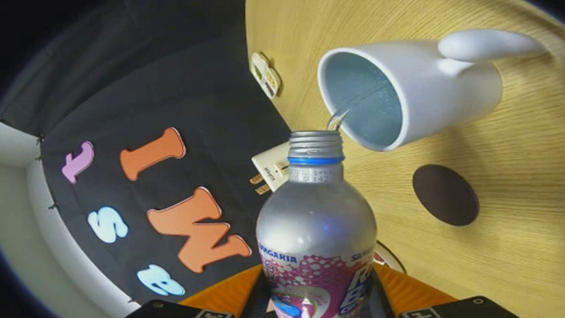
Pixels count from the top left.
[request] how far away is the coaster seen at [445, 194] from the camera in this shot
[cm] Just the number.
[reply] 16.2
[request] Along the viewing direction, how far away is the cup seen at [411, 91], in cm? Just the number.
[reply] 7.0
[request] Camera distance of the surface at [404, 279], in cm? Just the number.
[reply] 9.4
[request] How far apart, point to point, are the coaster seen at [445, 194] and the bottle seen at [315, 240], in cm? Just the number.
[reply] 14.6
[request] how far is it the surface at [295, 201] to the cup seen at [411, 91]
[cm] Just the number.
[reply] 7.0
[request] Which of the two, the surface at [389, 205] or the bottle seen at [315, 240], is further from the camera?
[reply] surface at [389, 205]
